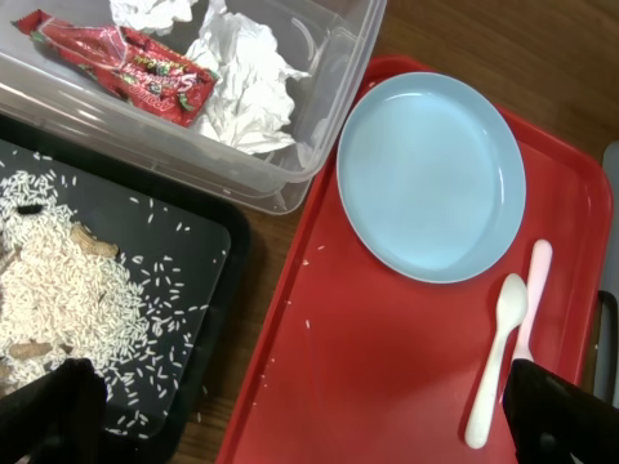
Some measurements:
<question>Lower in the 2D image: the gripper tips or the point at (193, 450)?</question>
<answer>the point at (193, 450)</answer>
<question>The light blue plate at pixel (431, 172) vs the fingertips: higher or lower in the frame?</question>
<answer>higher</answer>
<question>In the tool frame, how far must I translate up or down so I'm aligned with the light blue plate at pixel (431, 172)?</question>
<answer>1.8 in down</answer>
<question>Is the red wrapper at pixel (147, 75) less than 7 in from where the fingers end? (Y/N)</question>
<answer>N</answer>
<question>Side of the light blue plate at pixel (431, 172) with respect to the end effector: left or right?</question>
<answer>right</answer>
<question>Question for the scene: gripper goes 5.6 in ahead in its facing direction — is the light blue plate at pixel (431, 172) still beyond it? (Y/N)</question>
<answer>Y</answer>
